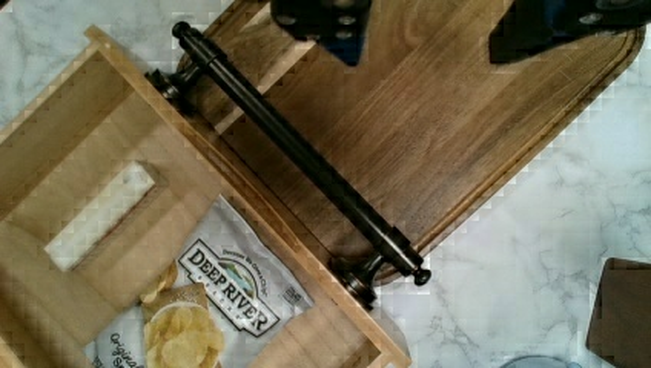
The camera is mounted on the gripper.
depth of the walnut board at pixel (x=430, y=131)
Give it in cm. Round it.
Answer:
It's about 45 cm away.
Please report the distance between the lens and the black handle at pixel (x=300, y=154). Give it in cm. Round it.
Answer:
It's roughly 39 cm from the lens.
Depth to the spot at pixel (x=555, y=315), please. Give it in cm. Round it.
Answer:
Somewhere near 44 cm.
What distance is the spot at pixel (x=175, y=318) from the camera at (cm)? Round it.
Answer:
The camera is 41 cm from the spot at pixel (x=175, y=318).
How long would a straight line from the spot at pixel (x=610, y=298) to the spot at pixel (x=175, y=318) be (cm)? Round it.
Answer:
It's about 38 cm.
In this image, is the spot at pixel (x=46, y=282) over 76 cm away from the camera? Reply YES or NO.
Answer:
NO
